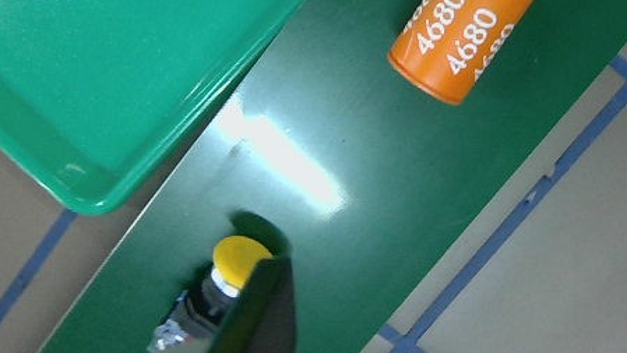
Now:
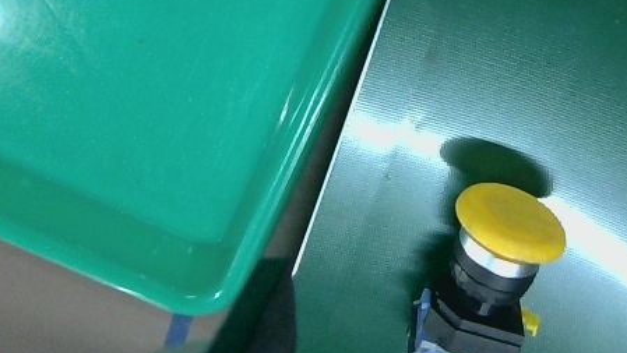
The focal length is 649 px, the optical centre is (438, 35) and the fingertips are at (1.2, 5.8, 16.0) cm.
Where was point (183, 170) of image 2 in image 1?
[107, 113]
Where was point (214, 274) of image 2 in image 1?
[102, 189]
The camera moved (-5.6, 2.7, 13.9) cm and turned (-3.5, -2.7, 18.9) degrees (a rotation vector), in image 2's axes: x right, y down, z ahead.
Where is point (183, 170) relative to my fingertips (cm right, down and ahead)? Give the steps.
Match in image 1: (107, 113)
Lens distortion: small
Without the rotation = (107, 113) rotated by (3.5, 2.7, -18.9) degrees = (182, 167)
Shift in y = 167 - 170 = -3 px, too small to triangulate
Depth: about 30.3 cm
Right of the camera = (x - centre x) * depth / focal length = (183 - 438) * 30.3 / 649 = -11.9 cm
Down from the camera = (y - centre y) * depth / focal length = (170 - 35) * 30.3 / 649 = 6.3 cm
From the fingertips = (right, down, depth) - fingertips = (-11.9, 6.3, 30.3) - (1.2, 5.8, 16.0) = (-13.1, 0.5, 14.3) cm
Would closing now pinch that exact spot? no
